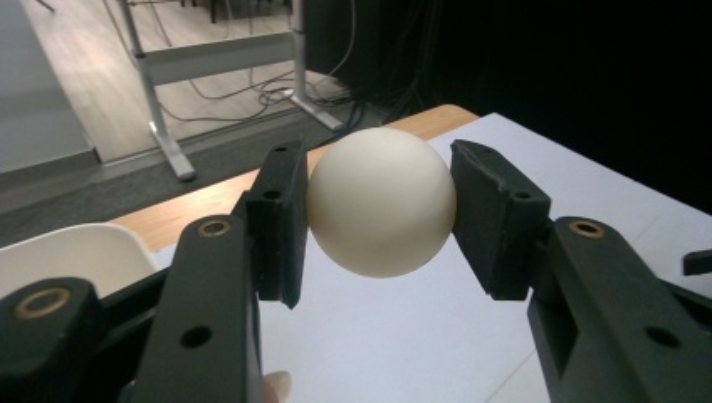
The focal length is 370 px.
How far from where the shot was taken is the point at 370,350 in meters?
0.31

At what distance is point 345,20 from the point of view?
1949 millimetres

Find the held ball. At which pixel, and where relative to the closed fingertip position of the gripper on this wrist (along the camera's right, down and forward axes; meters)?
(382, 202), offset (0.002, 0.005, -0.010)

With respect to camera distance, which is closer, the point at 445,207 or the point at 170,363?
the point at 170,363

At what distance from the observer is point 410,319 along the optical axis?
0.33 meters

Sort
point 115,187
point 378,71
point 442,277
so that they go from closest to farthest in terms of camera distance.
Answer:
1. point 442,277
2. point 115,187
3. point 378,71

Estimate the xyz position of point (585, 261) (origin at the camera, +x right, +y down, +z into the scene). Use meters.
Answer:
(0.042, 0.011, 0.067)

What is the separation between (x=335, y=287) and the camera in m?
0.35

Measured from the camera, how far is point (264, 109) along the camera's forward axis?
2164mm

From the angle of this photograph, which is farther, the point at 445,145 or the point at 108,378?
the point at 445,145

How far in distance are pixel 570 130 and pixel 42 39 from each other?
366.5 cm

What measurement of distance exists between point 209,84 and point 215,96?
0.20m

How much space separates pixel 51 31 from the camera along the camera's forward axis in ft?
9.65

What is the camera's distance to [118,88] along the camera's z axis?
2242 mm

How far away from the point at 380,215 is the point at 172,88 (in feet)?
8.46

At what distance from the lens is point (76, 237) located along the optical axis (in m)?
0.20

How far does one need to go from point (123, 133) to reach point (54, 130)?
1.189 ft

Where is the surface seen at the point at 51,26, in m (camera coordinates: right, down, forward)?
(-2.557, -1.477, 3.039)
